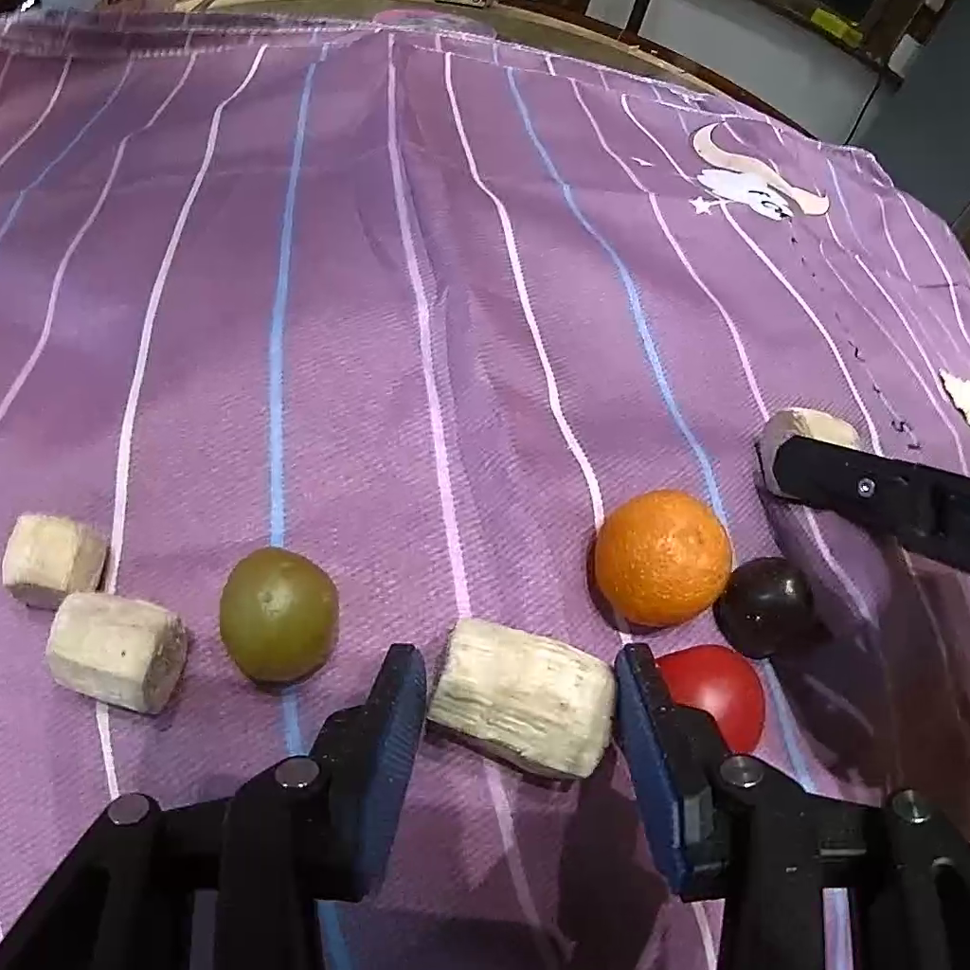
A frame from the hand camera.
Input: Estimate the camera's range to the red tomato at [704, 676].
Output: 0.12 metres
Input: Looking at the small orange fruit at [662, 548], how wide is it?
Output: 0.03 metres
